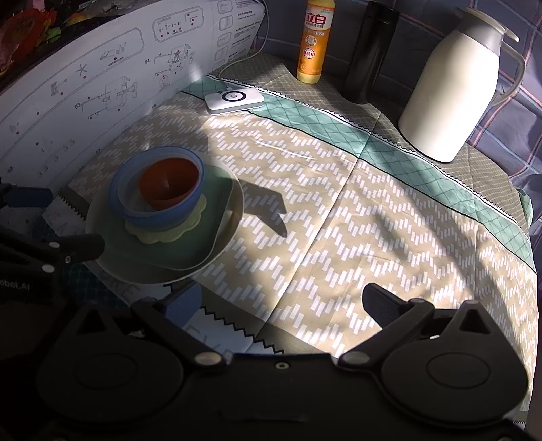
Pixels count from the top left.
which of pixel (87, 295) and pixel (228, 145) does the camera see from farther away
(A) pixel (228, 145) (B) pixel (87, 295)
(A) pixel (228, 145)
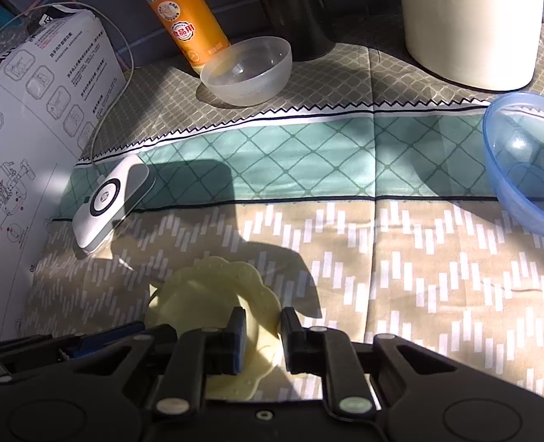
which of pixel (409, 299) and pixel (288, 202) does the camera see from farther away
(A) pixel (409, 299) (B) pixel (288, 202)
(B) pixel (288, 202)
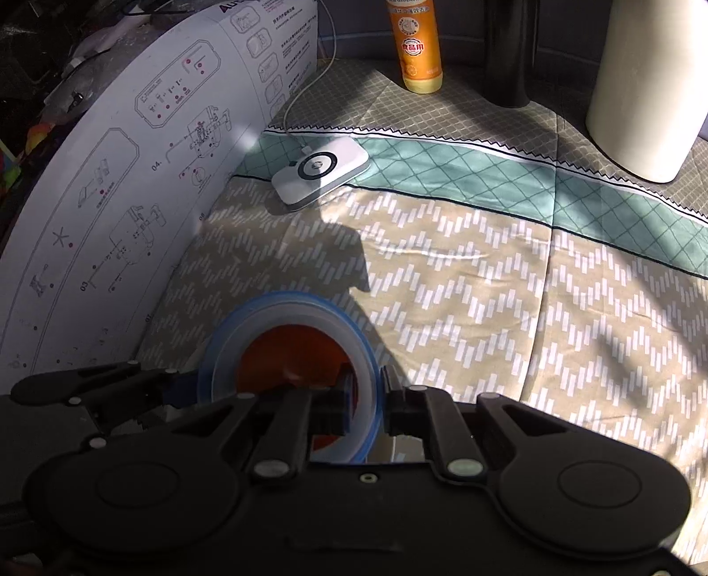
which of pixel (160, 312) and pixel (441, 280) does the camera see from farther away
(A) pixel (441, 280) (B) pixel (160, 312)
(B) pixel (160, 312)
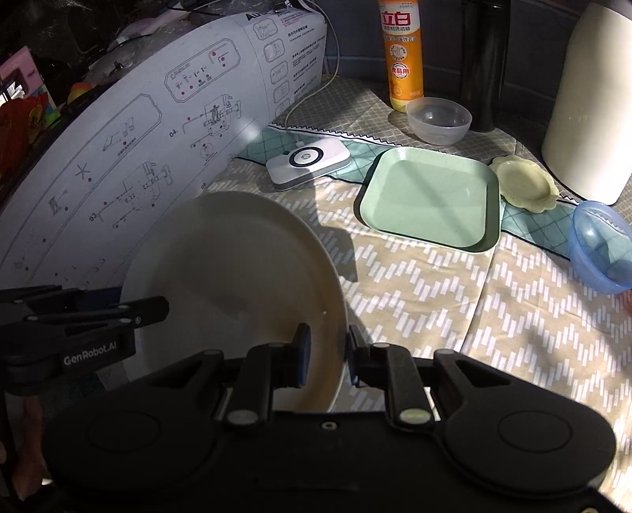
which of pixel (159, 385) and pixel (91, 258) does the camera see from farther away
(A) pixel (91, 258) (B) pixel (159, 385)
(A) pixel (91, 258)
